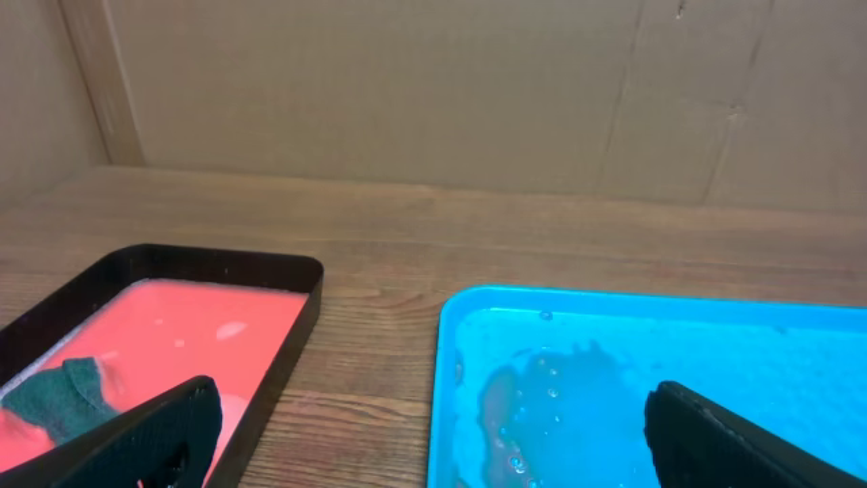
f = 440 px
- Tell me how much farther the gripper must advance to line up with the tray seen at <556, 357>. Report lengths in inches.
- About 7.6 inches, forward only.
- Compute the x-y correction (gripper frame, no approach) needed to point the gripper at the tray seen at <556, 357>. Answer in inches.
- Shift 3.6 inches to the right and 6.0 inches down.
